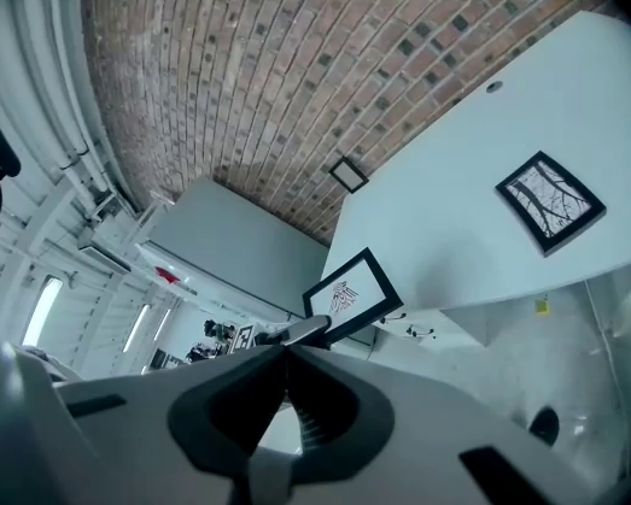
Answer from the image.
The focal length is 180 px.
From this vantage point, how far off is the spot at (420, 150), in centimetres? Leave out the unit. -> 52.1
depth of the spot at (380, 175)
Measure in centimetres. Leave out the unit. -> 68.8
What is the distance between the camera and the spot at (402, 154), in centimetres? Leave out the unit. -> 61.1
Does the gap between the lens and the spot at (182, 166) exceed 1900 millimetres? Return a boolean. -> false
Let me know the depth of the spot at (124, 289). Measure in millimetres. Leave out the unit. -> 2454
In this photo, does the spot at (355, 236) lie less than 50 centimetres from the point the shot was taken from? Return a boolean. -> false
